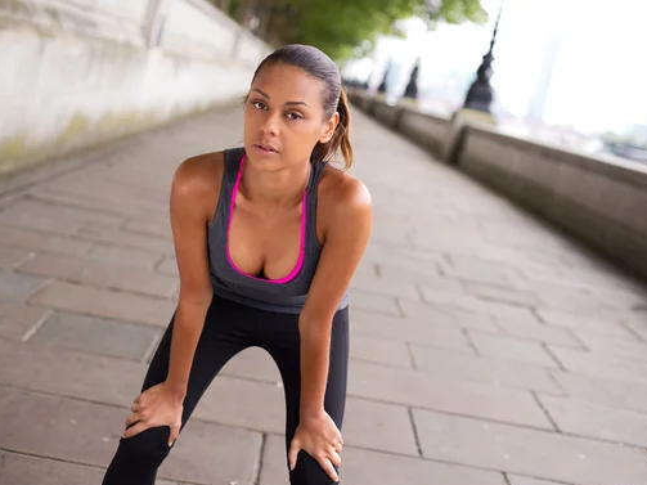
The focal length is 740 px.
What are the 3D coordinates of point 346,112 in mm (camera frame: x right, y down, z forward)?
(53, -297, 1689)

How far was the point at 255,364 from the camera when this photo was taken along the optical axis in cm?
331

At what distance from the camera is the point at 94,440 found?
2.41 m

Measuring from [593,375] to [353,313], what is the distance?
1366 mm

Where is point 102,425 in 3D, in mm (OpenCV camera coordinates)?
(-759, 627, 2520)

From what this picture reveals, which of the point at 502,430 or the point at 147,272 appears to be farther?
the point at 147,272

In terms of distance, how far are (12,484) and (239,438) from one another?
2.61 feet

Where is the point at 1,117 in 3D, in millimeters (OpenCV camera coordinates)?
(-2241, -870, 5128)

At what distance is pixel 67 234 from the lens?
463cm

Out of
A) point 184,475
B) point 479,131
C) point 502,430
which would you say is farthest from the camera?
point 479,131

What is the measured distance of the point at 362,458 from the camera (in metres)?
2.66

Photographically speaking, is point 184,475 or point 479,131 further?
point 479,131

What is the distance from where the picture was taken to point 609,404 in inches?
143

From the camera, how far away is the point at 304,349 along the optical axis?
169 cm

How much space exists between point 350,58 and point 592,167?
5443cm

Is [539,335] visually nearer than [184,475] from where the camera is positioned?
No

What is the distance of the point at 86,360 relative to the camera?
2991 millimetres

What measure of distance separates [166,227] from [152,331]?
201cm

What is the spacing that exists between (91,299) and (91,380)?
0.91 metres

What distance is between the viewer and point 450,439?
2933 millimetres

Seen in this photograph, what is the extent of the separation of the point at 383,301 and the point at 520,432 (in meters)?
1.66

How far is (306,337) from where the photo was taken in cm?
167

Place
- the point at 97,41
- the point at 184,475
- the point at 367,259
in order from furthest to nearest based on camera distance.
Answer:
the point at 97,41, the point at 367,259, the point at 184,475
